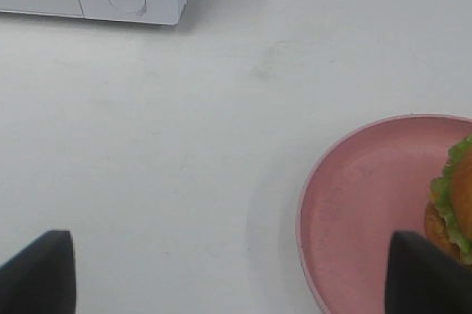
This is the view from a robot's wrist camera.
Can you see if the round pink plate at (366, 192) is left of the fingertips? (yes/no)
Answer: no
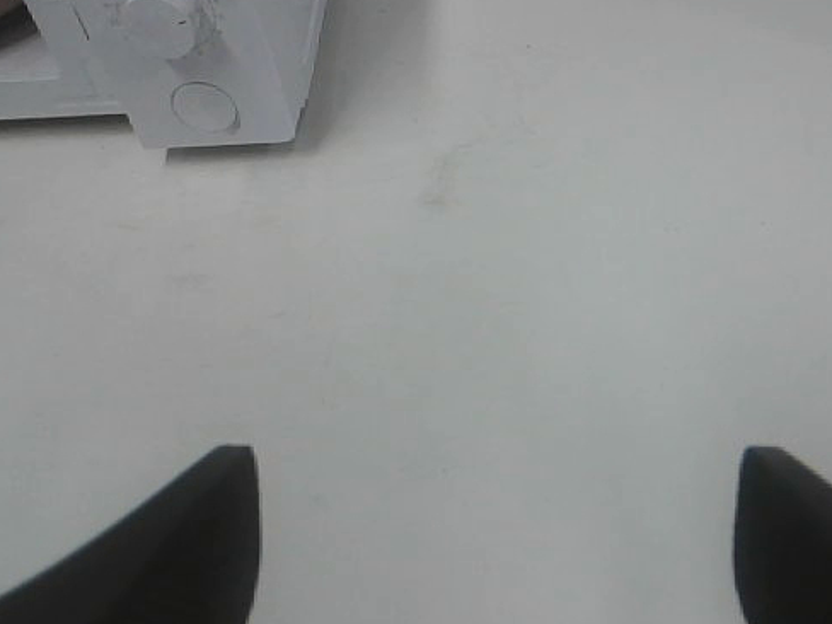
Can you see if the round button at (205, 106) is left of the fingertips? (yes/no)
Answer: yes
